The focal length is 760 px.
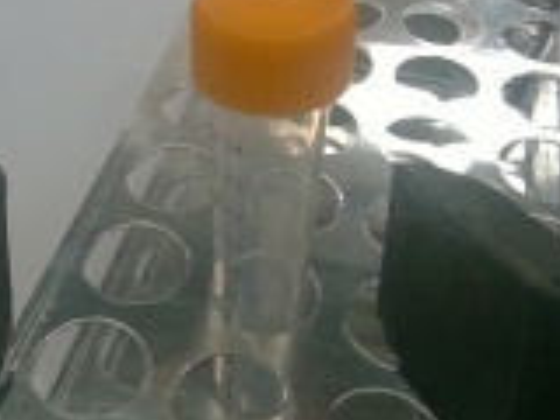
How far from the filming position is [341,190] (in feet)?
0.507

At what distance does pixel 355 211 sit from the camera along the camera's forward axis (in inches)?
5.96

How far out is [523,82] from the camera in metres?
0.184

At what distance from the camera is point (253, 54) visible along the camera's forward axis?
9.2 cm

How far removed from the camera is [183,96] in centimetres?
17.2

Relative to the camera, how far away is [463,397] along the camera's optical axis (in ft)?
0.296

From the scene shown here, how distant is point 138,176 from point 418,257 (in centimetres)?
7.2

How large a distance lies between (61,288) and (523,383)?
80mm

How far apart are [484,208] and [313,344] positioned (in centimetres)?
4.5

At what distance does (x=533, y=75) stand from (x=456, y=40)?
2.0 centimetres

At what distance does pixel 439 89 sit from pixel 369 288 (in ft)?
0.202

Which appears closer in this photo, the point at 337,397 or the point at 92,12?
the point at 337,397

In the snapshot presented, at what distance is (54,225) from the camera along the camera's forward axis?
0.770 feet

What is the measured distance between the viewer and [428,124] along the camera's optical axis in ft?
0.561

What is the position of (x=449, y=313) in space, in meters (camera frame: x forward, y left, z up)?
(0.092, -0.019, -0.012)

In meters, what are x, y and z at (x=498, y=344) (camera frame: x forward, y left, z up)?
(0.083, -0.022, -0.014)

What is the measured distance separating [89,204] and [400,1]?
0.104 meters

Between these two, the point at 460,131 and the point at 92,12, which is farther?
the point at 92,12

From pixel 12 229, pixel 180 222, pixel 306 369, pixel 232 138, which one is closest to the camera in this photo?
pixel 232 138

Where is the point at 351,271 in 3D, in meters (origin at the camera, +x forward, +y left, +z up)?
(0.141, -0.012, -0.011)

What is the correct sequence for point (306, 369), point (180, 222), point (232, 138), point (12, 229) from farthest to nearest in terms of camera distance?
point (12, 229)
point (180, 222)
point (306, 369)
point (232, 138)

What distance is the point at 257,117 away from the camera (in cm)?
9.8

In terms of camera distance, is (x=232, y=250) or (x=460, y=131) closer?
(x=232, y=250)
